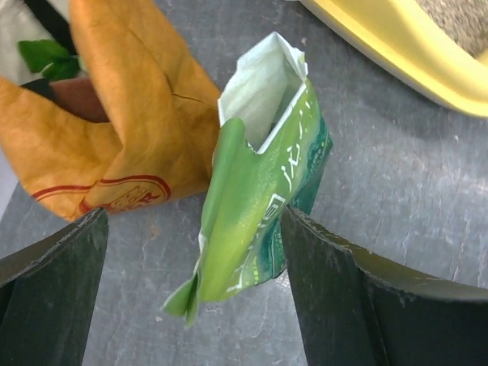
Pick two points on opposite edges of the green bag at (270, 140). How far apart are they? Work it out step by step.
Actual size ≈ 20.8 cm
Edge pixels: (228, 297), (295, 48)
Size in pixels = √((295 - 228)² + (297 - 48)²) = 258 px
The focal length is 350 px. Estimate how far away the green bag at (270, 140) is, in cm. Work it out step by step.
Depth = focal length · actual size / size in pixels = 350 · 20.8 / 258 = 28.2 cm
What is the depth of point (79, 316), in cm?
11.2
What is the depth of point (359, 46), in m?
0.424
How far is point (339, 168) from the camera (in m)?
0.467
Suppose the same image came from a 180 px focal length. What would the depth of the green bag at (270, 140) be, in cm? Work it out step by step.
Depth = focal length · actual size / size in pixels = 180 · 20.8 / 258 = 14.5 cm
